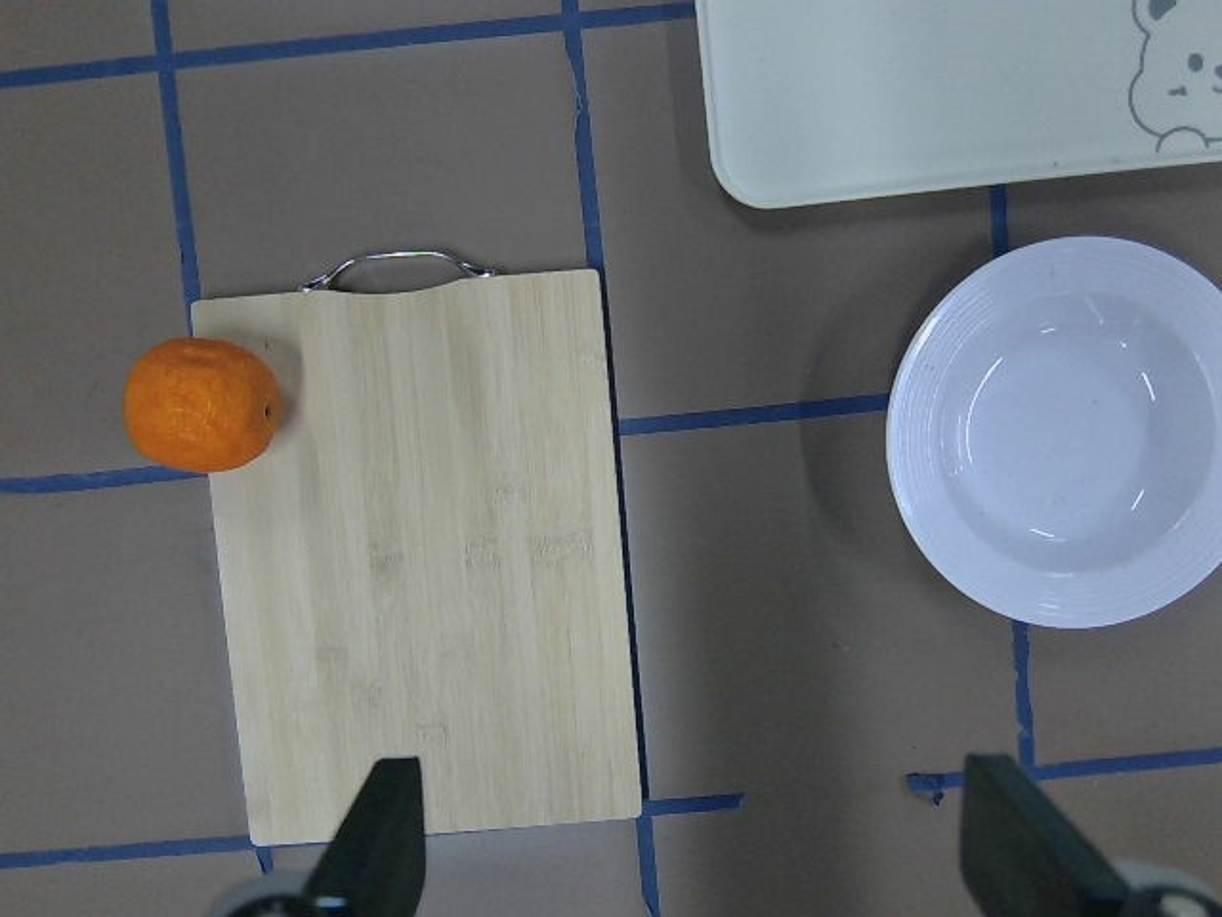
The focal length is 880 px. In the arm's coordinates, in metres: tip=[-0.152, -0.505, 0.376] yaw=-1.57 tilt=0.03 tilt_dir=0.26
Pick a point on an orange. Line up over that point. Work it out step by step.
Orange: pixel (201, 400)
Where the gripper would land: (642, 510)
Gap right in the image ~ -0.228 m
Gap up in the image ~ 0.069 m
Image right, in the arm's axes = (cos(yaw), sin(yaw)) = (cos(-1.57), sin(-1.57)) = (0.001, -1.000)
Image up, in the arm's axes = (-sin(yaw), cos(yaw)) = (1.000, 0.001)
Move = gap right * image right + gap up * image up = -0.228 * (0.001, -1.000) + 0.069 * (1.000, 0.001) = (0.069, 0.228) m
Target = tip + move = (-0.152, -0.505) + (0.069, 0.228) = (-0.083, -0.277) m
Length of the move = sqrt(0.069**2 + 0.228**2) = 0.238 m
Lined up already (within 0.02 m)? 0.238 >= 0.02, so no
